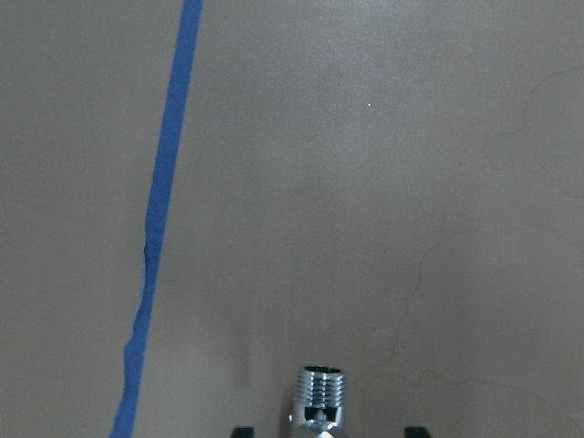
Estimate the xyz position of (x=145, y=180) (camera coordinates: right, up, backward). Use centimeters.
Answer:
(-7.2, 1.8, -20.6)

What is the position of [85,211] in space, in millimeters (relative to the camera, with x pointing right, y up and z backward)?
(-100, 3, -203)

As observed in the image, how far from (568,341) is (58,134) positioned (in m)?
0.267

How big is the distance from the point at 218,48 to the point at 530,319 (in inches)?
8.03

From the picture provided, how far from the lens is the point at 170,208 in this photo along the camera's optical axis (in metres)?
0.204

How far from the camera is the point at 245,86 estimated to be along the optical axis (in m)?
0.213

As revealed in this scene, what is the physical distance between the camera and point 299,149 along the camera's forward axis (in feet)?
0.687

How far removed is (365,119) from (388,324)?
10.1cm

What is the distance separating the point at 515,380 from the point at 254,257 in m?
0.136

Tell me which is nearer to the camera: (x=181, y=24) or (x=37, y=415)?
(x=37, y=415)

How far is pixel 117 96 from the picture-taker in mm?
211

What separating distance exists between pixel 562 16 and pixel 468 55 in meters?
0.057

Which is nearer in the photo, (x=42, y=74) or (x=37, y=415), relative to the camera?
(x=37, y=415)

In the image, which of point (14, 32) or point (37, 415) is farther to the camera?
point (14, 32)

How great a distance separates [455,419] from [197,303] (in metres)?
0.132

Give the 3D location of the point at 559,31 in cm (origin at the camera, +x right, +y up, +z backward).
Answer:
(14.1, 9.8, -22.0)

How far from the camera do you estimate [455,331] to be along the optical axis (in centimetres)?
20.0

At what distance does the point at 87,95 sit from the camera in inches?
8.29

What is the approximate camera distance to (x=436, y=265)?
204mm

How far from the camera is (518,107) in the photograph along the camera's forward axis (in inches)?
8.45

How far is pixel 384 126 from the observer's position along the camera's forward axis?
0.695 ft
